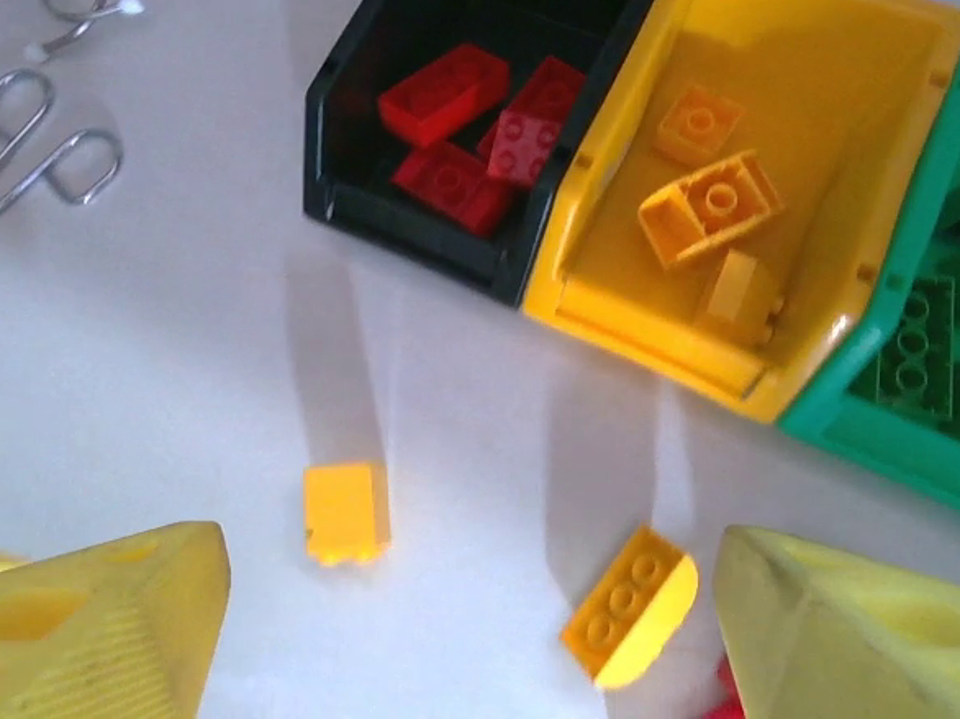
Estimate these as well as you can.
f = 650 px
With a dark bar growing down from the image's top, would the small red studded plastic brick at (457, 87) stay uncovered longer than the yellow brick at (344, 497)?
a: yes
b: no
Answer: b
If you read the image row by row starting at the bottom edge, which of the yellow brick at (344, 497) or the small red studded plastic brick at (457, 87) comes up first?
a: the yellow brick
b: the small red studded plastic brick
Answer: a
